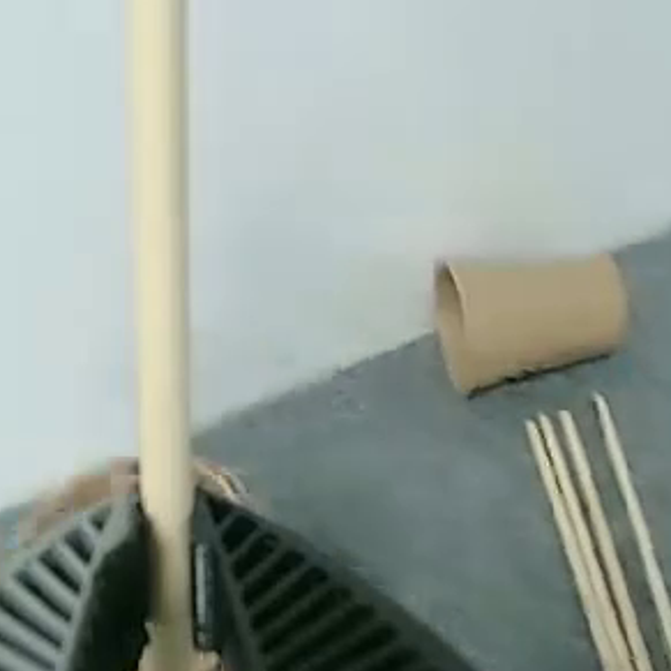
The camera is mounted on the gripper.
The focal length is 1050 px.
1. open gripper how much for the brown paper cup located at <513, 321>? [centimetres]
roughly 5.1 centimetres
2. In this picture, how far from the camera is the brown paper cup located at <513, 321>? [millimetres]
roughly 492 millimetres
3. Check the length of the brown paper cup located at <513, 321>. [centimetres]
roughly 8.7 centimetres
